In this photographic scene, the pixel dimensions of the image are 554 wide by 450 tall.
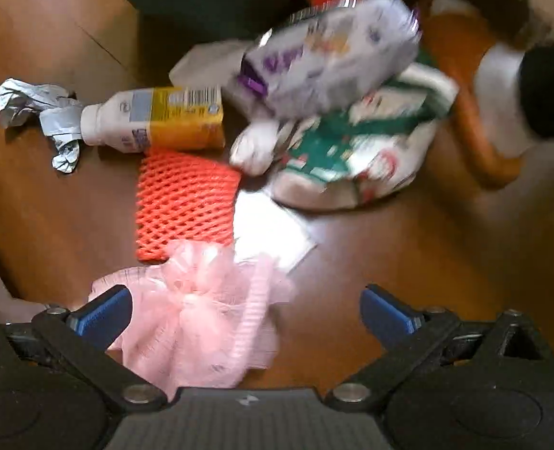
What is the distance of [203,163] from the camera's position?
0.289 metres

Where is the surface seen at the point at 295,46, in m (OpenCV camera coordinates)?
(0.017, -0.140, 0.258)

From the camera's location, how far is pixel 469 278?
0.330 meters

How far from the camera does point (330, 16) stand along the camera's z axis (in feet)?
0.846

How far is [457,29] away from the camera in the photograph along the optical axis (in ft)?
1.143

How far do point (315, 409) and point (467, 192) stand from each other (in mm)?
367

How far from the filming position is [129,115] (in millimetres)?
267

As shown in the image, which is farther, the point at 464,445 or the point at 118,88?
the point at 118,88

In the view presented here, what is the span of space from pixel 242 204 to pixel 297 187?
5.3cm

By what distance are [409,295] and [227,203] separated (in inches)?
7.43

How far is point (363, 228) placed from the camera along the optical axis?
1.089 feet

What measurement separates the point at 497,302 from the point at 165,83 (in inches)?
16.73

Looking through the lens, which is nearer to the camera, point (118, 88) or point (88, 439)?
point (88, 439)

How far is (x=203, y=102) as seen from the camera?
0.274m

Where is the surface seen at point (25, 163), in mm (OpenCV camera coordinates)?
(-258, -61, 300)

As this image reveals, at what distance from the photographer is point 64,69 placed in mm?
335

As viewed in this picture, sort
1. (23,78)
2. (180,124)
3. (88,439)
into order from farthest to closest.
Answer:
(23,78)
(180,124)
(88,439)

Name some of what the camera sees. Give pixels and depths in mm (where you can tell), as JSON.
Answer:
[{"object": "red foam net", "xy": [183, 203]}, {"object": "purple snack bag", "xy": [326, 51], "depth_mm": 257}, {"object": "pink mesh puff", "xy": [198, 315]}]
